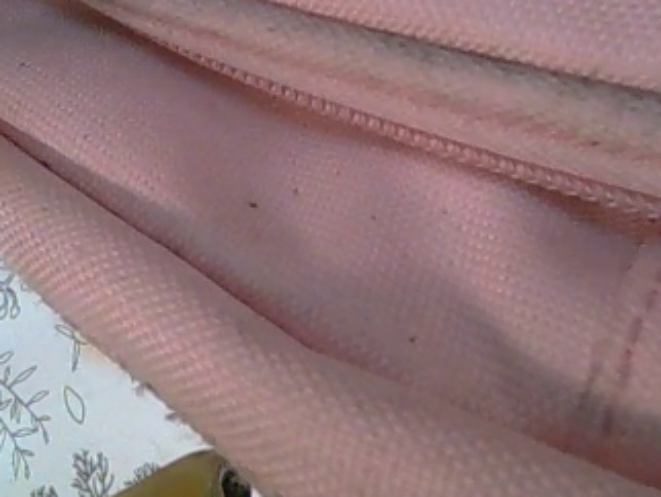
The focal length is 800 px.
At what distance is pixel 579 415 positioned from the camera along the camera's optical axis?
0.07 metres

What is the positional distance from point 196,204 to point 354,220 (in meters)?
0.01

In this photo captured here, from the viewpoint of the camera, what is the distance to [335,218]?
7.4cm

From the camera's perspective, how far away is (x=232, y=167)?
7.8 cm

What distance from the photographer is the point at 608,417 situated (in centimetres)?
6.5

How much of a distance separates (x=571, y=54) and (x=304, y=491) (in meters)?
0.04

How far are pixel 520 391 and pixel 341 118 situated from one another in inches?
1.18

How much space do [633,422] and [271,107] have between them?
0.04 metres

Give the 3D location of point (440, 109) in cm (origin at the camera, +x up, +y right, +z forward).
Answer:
(1.2, 1.0, 7.2)

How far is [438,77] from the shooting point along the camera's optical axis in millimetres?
70

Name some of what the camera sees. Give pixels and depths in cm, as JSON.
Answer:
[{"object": "bag", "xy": [411, 109], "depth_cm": 7.3}]

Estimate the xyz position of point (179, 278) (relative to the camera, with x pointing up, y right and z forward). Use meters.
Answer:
(-0.003, -0.014, 0.073)

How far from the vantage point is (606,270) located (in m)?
0.07

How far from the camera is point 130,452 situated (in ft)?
0.57

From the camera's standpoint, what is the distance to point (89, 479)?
0.18 metres
